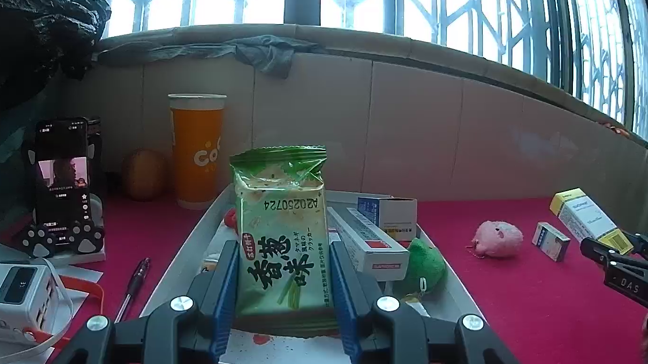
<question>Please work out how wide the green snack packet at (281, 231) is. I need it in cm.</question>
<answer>3.6</answer>
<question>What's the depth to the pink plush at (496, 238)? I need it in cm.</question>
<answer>30.2</answer>
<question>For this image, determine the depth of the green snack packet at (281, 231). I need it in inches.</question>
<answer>4.7</answer>
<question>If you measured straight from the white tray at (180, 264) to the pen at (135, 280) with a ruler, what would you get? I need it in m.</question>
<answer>0.055</answer>
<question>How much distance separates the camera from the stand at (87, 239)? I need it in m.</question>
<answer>0.256</answer>
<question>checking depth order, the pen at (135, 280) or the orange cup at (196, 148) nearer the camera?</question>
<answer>pen</answer>
